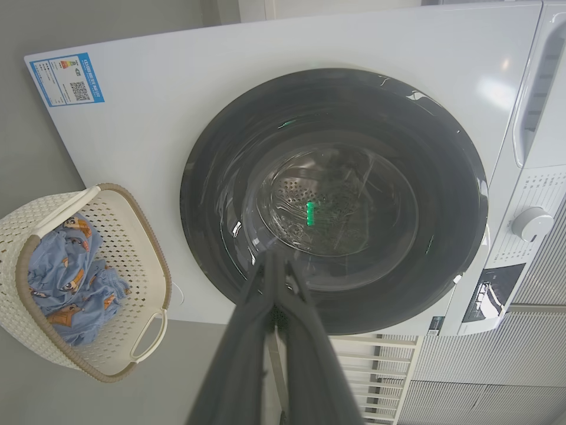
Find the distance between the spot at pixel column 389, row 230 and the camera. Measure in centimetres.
50.3
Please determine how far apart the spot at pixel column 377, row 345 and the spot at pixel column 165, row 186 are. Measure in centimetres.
166.8
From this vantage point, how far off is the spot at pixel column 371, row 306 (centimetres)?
53.5
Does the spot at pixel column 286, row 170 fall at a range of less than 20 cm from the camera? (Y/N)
N
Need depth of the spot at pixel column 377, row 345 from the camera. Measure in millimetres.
1731
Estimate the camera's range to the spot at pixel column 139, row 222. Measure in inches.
20.4
